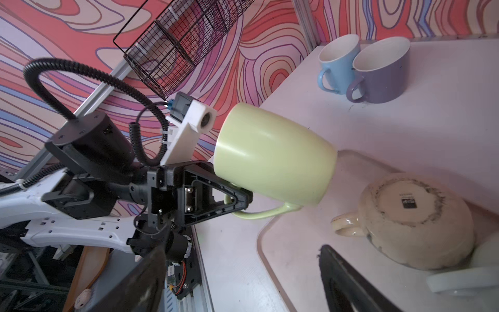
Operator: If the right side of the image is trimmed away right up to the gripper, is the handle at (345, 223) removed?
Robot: Yes
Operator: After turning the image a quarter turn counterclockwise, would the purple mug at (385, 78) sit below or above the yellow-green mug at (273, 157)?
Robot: Above
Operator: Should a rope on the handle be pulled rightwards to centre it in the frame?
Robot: No
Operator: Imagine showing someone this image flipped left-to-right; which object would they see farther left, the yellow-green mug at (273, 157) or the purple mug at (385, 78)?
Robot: The purple mug
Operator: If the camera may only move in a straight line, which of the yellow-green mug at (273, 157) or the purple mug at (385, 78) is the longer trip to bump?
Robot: The purple mug
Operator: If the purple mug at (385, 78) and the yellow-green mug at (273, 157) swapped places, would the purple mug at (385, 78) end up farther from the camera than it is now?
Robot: No
